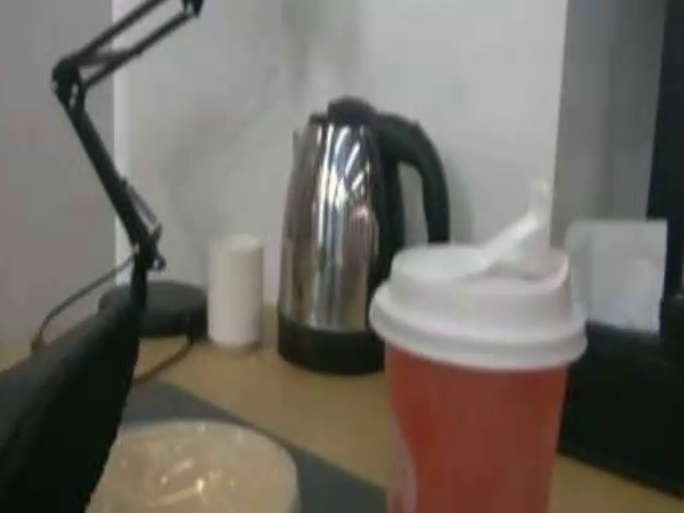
**Let me know the depth of the spot at pixel 272,274. (in mm)**
1022

**Let me know the depth of the spot at pixel 221,230. (in mm)**
1097

**Let me know the depth of the red cup at 473,472. (in mm)**
252

**Let me know the depth of the spot at pixel 243,282. (in mm)**
804

